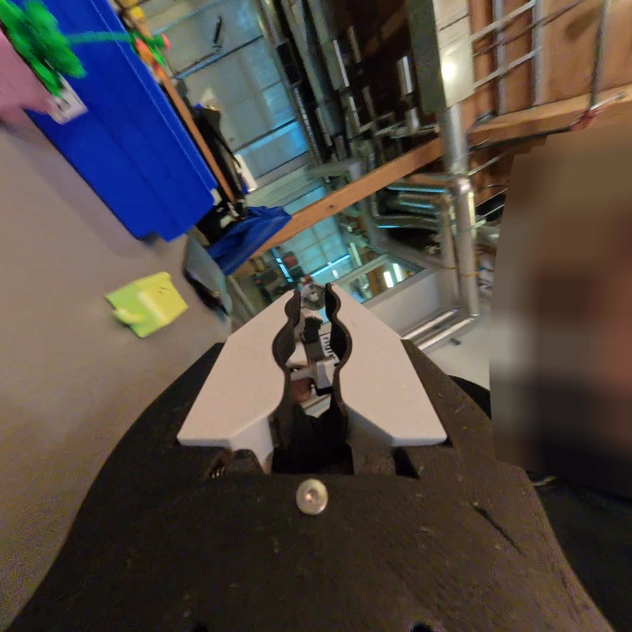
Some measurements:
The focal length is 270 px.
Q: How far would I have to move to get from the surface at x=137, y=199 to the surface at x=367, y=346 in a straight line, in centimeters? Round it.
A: Around 32 centimeters.
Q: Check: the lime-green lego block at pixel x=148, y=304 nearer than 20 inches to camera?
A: yes
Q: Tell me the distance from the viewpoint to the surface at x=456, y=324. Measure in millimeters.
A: Approximately 3076 millimeters.
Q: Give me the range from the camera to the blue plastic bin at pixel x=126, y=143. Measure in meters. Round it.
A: Around 0.26 meters.
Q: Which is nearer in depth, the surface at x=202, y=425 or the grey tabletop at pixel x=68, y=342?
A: The surface at x=202, y=425, I think.
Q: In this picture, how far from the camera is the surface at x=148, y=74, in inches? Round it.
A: That's 15 inches.
